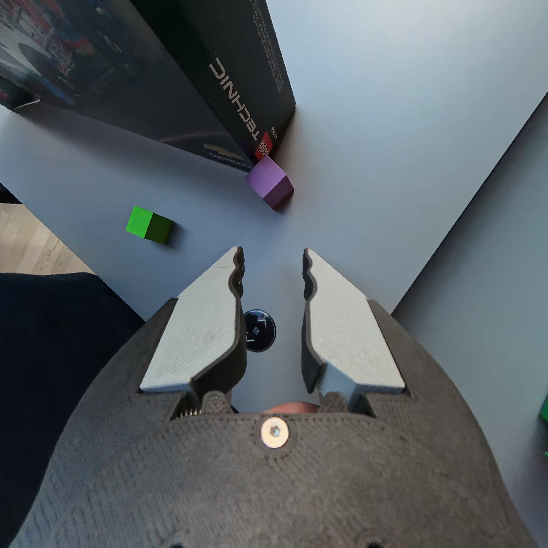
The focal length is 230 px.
Q: For this photo, is pixel (25, 458) or pixel (368, 324) closer to the camera? Reply in plain English.
A: Closer: pixel (368, 324)
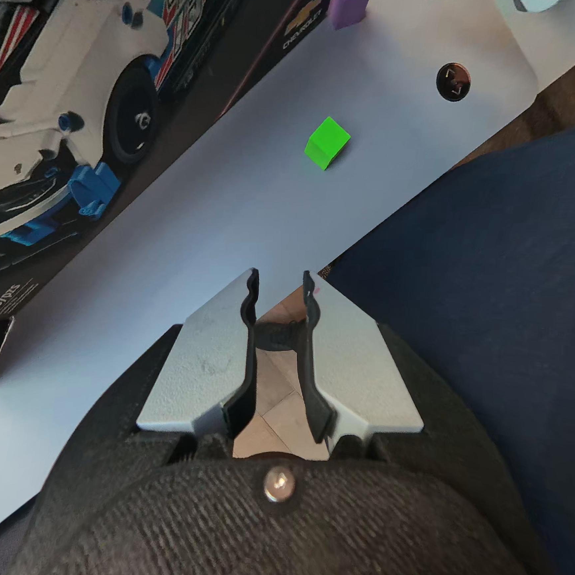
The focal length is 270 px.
Q: For this photo, is pixel (96, 175) or pixel (308, 121) closer to the camera? Reply in plain English.
A: Closer: pixel (96, 175)
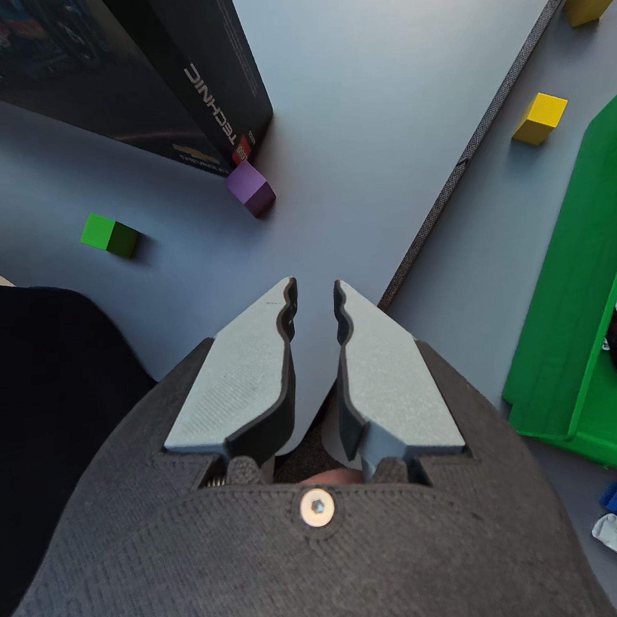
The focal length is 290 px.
Q: For this photo, is pixel (229, 254) or pixel (5, 265) closer to the camera? Reply in plain English.
A: Closer: pixel (229, 254)
